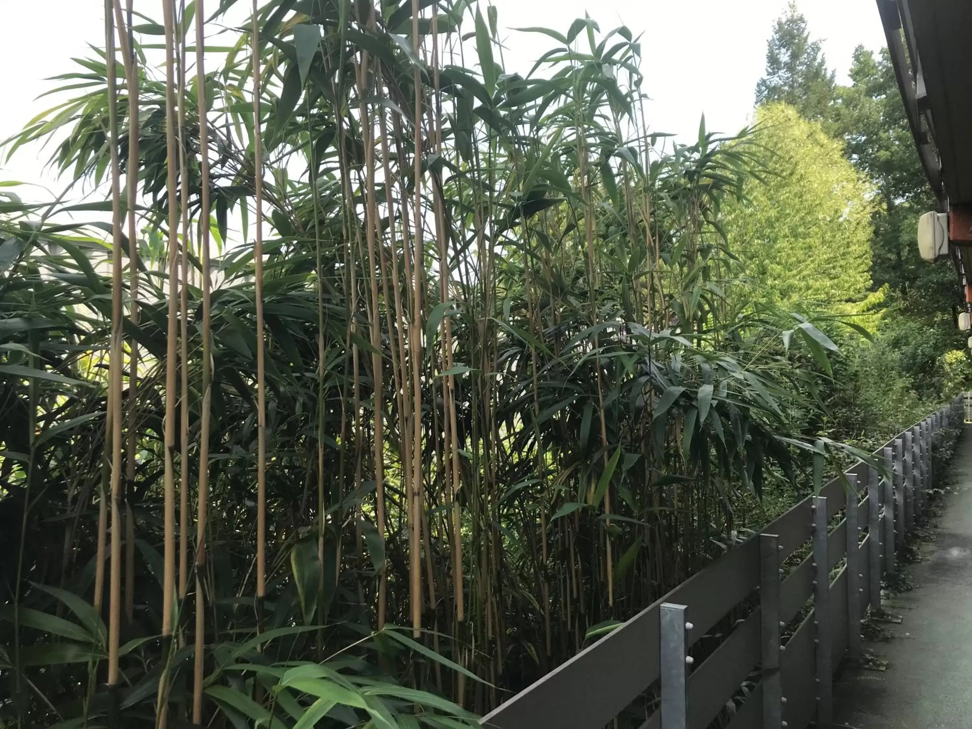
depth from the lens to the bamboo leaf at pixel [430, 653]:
158cm
